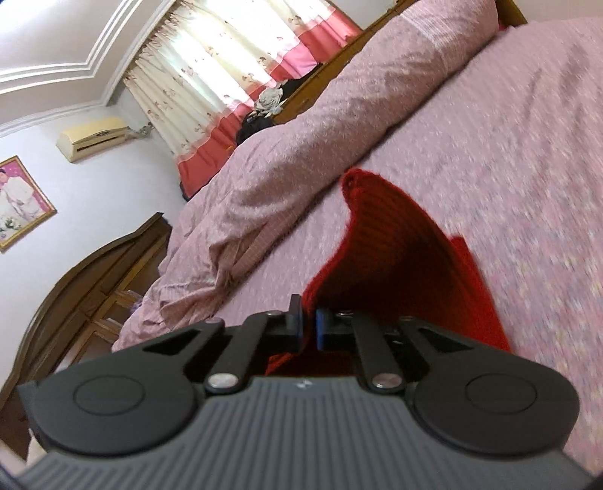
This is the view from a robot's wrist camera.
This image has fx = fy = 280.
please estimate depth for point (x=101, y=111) 89in
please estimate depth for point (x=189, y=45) 86in
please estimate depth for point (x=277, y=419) 2in
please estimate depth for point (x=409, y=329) 3in
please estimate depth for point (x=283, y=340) 4in
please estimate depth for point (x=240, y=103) 101in
